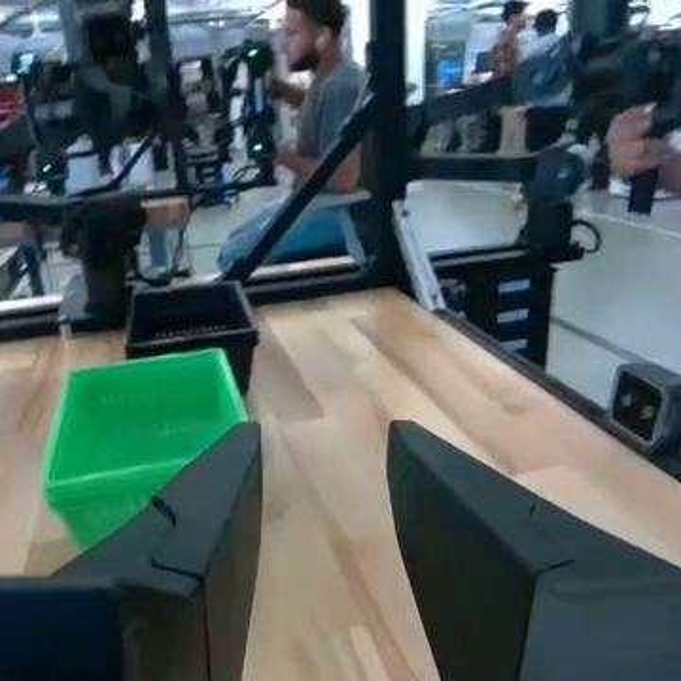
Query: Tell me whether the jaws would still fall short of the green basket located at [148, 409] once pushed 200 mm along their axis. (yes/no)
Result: Yes.
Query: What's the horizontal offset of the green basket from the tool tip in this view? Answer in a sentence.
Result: I'd say 110 mm to the left.
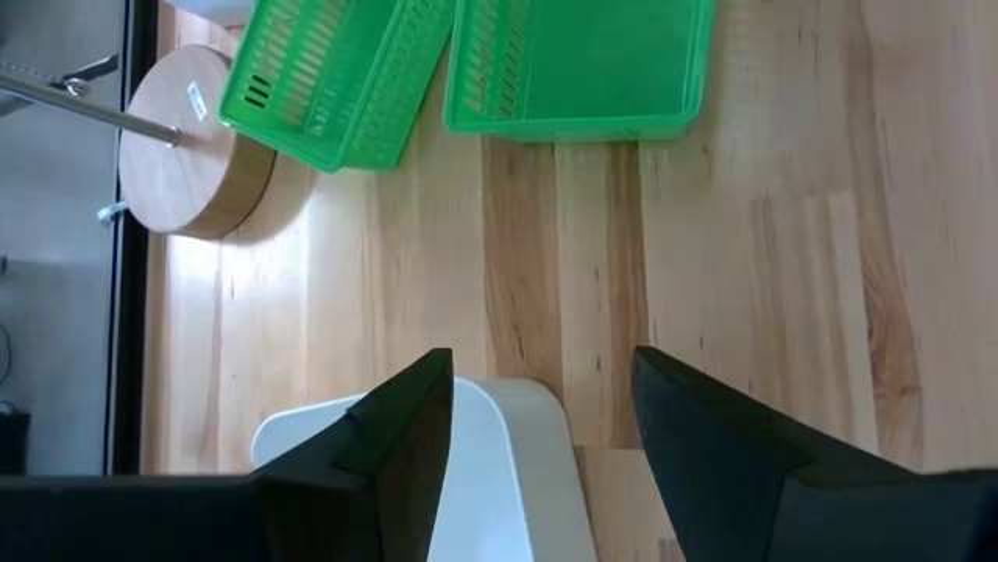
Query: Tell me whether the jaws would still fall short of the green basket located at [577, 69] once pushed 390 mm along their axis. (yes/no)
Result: No.
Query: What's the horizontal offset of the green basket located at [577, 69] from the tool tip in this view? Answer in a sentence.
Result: I'd say 29 mm to the right.
